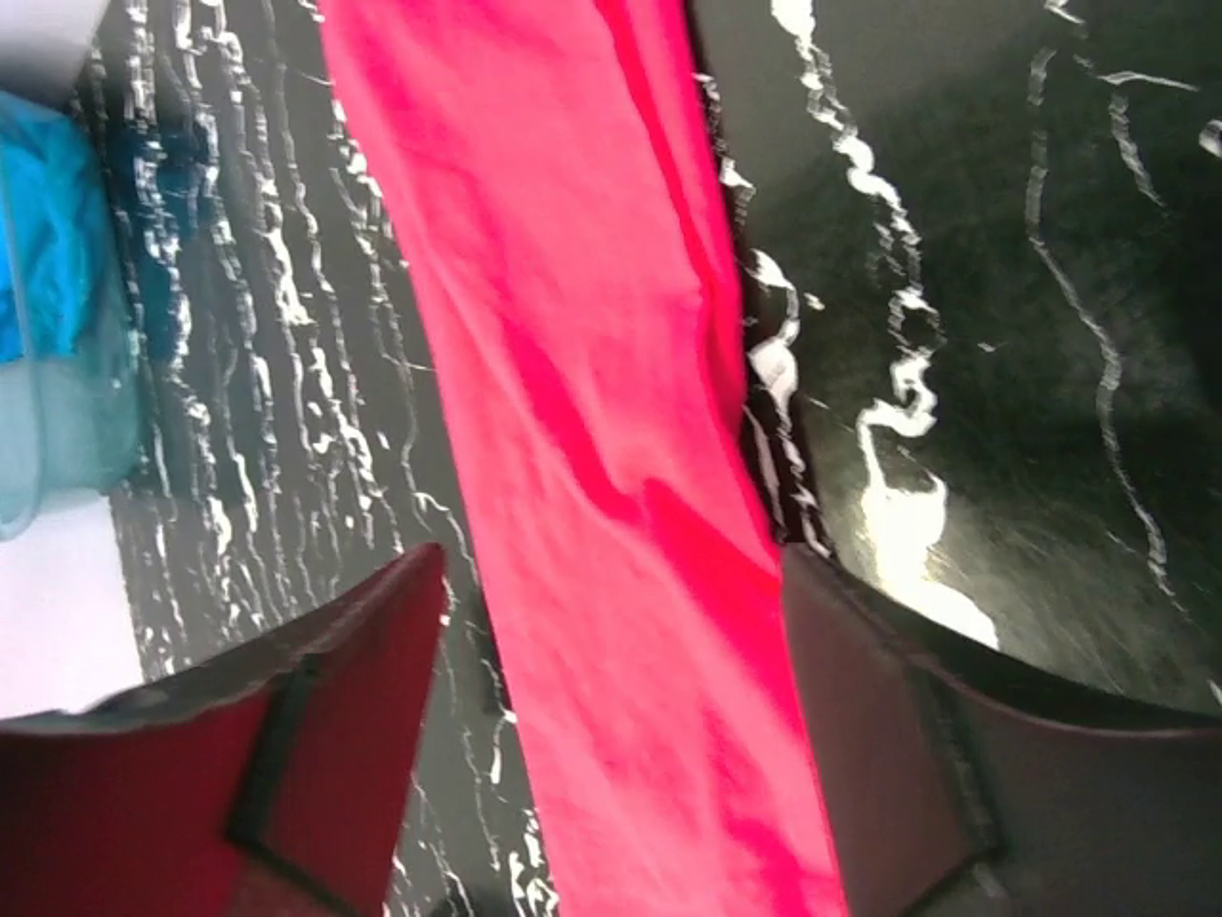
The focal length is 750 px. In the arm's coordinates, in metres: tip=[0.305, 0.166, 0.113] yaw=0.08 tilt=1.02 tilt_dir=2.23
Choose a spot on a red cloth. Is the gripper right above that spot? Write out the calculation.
Red cloth: at (531, 138)
Where the gripper would land: (836, 510)
Error right in the picture ≈ -0.110 m
Error up in the picture ≈ 0.129 m
Picture right, in the arm's axes = (cos(yaw), sin(yaw)) = (cos(0.08), sin(0.08)) = (0.997, 0.080)
Picture up, in the arm's axes = (-sin(yaw), cos(yaw)) = (-0.080, 0.997)
Move = error right × picture right + error up × picture up = -0.110 × (0.997, 0.080) + 0.129 × (-0.080, 0.997) = (-0.120, 0.120) m
New position = tip + move = (0.305, 0.166) + (-0.120, 0.120) = (0.185, 0.286) m
Distance to move = √((-0.120)² + 0.120²) = 0.170 m
Lined up (within 0.02 m)? 0.170 ≥ 0.02, so no
